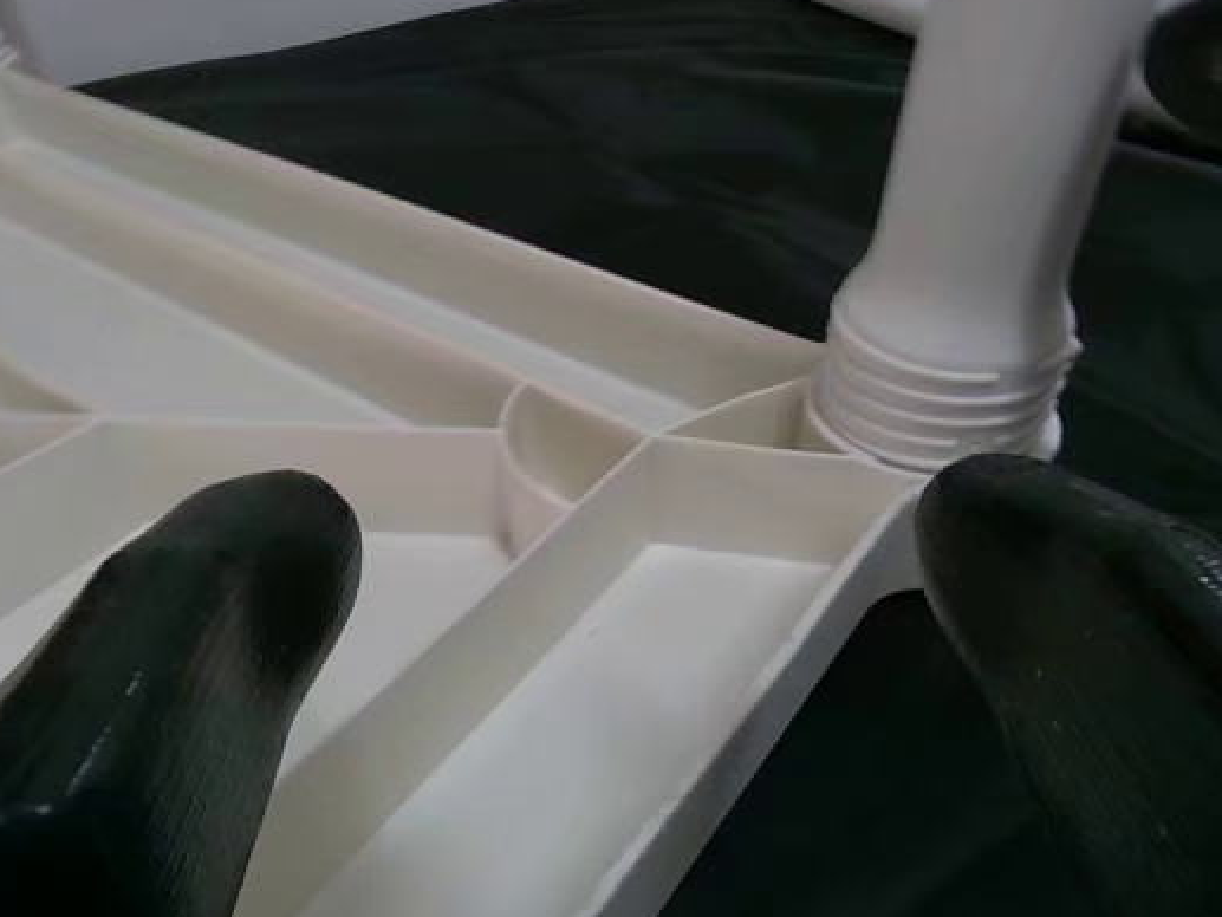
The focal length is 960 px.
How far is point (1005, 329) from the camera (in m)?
0.185
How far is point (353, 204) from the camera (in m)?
0.295
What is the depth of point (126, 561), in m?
0.074
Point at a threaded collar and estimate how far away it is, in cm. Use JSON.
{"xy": [951, 381], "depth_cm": 18.8}
